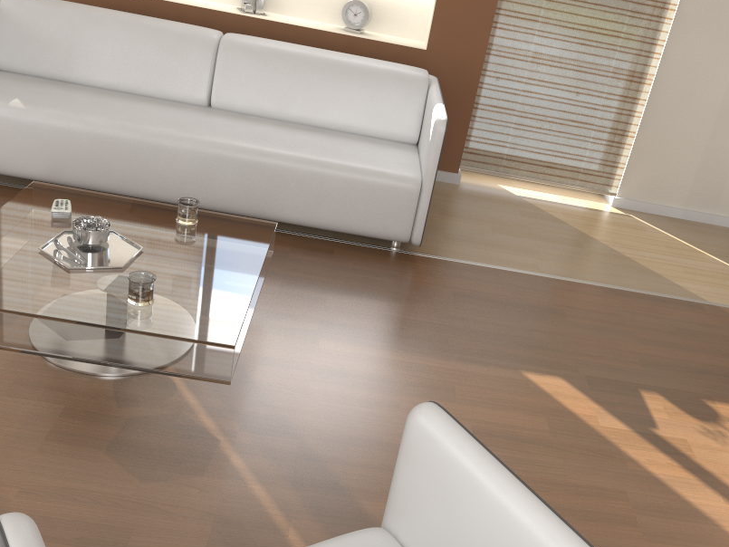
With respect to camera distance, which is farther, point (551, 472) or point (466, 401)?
point (466, 401)

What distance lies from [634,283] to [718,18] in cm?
170

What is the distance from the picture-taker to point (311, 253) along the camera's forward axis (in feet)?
11.6

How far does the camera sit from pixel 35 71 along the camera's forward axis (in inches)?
154

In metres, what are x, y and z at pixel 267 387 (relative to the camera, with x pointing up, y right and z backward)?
(-0.36, -0.31, -2.58)

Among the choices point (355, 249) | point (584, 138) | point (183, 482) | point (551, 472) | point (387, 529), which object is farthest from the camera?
point (584, 138)

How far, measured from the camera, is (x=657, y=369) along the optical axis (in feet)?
10.2

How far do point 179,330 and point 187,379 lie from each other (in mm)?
362

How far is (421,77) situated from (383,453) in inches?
87.1

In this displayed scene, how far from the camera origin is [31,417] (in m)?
2.27

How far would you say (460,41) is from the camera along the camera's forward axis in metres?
4.40

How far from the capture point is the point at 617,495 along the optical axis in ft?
7.81

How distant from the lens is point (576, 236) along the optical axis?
4295 mm

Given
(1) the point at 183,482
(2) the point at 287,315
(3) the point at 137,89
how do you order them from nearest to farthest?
(1) the point at 183,482
(2) the point at 287,315
(3) the point at 137,89

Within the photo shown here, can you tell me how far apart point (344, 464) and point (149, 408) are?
1.96 feet

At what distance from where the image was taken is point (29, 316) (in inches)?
86.2

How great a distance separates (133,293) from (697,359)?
226 cm

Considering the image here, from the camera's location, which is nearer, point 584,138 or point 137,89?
point 137,89

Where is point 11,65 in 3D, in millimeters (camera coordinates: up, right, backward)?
(1000, -1697, -3906)

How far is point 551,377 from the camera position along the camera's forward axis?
9.63 feet

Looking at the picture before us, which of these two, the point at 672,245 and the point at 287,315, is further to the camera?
the point at 672,245

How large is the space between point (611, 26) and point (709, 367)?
2.13m

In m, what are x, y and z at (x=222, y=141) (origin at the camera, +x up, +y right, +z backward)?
(0.57, -0.62, -3.50)
